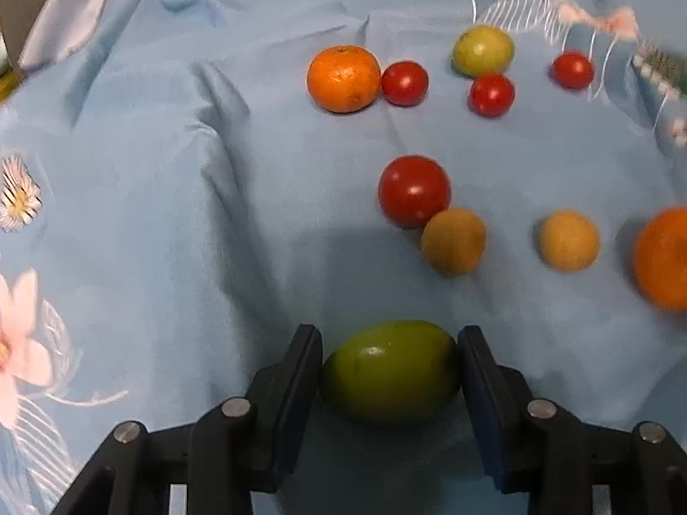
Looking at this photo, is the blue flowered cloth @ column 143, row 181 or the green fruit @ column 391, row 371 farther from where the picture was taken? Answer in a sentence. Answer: Of the blue flowered cloth @ column 143, row 181 and the green fruit @ column 391, row 371, the camera is farther from the blue flowered cloth.
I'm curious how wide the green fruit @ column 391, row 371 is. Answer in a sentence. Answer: The green fruit @ column 391, row 371 is approximately 40 mm in width.
